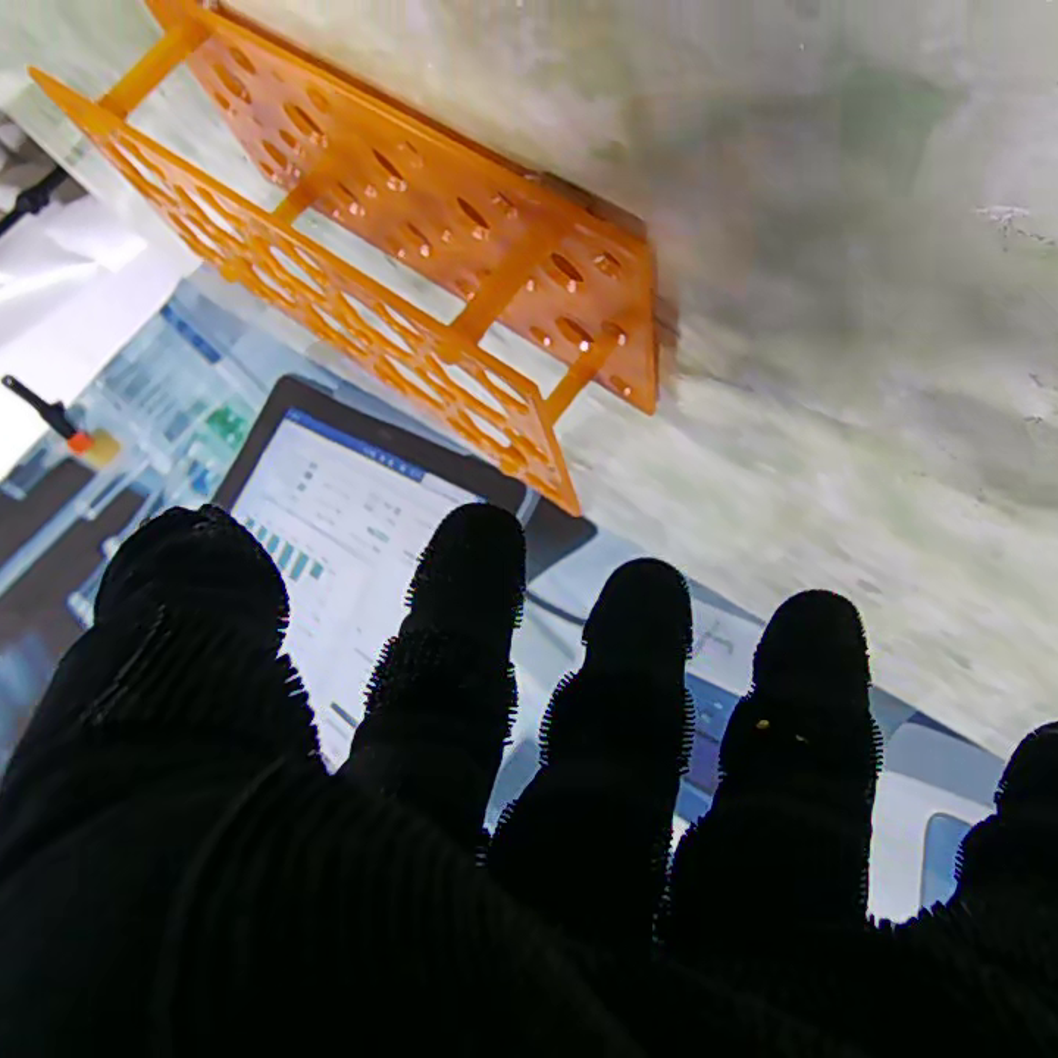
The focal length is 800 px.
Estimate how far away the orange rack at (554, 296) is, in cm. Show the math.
Physical span ≈ 20.7 cm
Edges: (144, 56), (652, 410)
Apparent span = √((652 − 144)² + (410 − 56)²) = 619 px
Distance from the camera = focal length × physical span / apparent span = 800 × 20.7 / 619 = 26.8 cm
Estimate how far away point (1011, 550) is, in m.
0.218
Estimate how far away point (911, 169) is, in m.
0.140
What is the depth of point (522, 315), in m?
0.291
